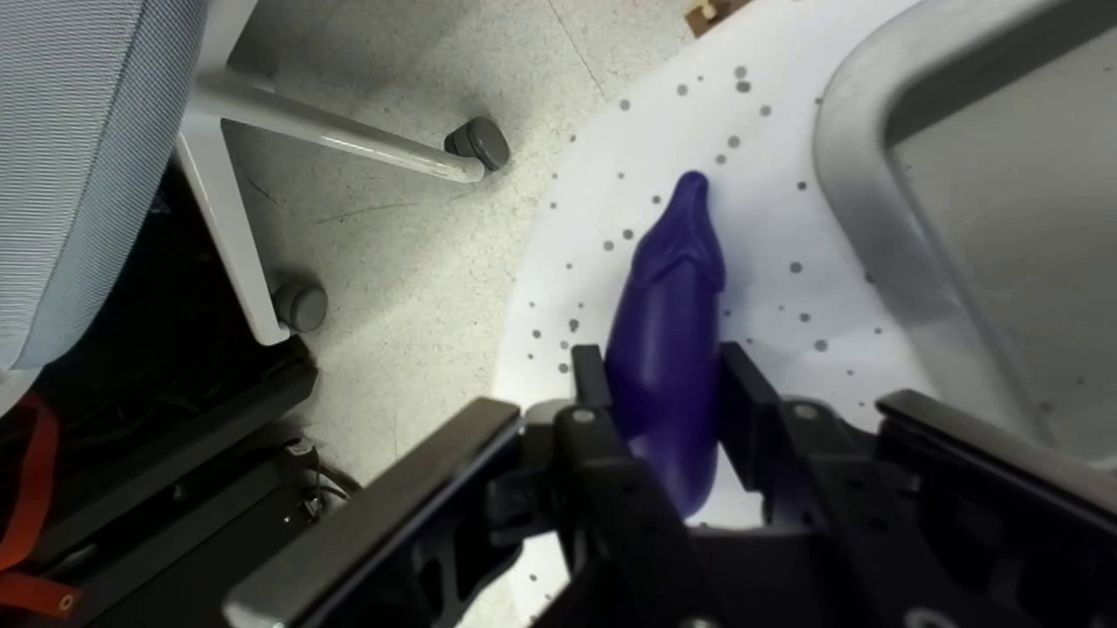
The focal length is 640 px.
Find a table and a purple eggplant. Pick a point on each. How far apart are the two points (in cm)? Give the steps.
Table: pixel (772, 228), depth ≈ 16.4 cm
Purple eggplant: pixel (668, 335), depth ≈ 15.0 cm
Gap across the image ≈ 4.0 cm
Depth gap = 16.4 − 15.0 = 1.4 cm
Total distance = √(gap across the image² + depth gap²) = √(4.0² + 1.4²) = 4.2 cm
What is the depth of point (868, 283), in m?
0.160
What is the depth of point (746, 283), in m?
0.170
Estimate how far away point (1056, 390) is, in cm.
20.8
